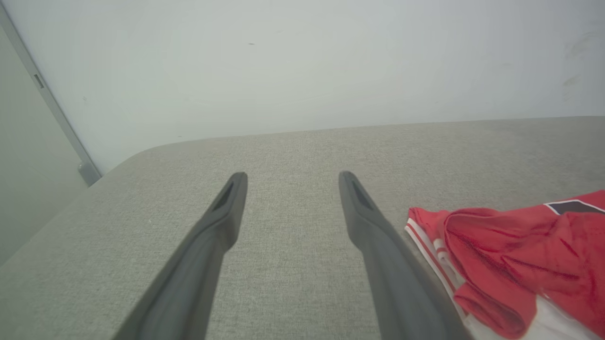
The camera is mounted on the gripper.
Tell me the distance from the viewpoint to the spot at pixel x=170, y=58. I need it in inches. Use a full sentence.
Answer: The depth of the spot at pixel x=170, y=58 is 23.1 inches.
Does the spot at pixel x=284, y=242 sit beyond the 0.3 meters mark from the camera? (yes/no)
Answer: no
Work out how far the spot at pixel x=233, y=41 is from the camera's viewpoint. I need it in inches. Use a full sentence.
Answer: The range from the camera to the spot at pixel x=233, y=41 is 22.1 inches.
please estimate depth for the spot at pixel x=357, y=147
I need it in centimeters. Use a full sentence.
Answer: The spot at pixel x=357, y=147 has a depth from the camera of 38.4 centimeters.
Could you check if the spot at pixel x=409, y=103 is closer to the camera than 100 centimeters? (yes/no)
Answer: yes
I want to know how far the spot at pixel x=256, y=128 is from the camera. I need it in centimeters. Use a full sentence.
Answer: From where the picture was taken, the spot at pixel x=256, y=128 is about 68.3 centimeters away.
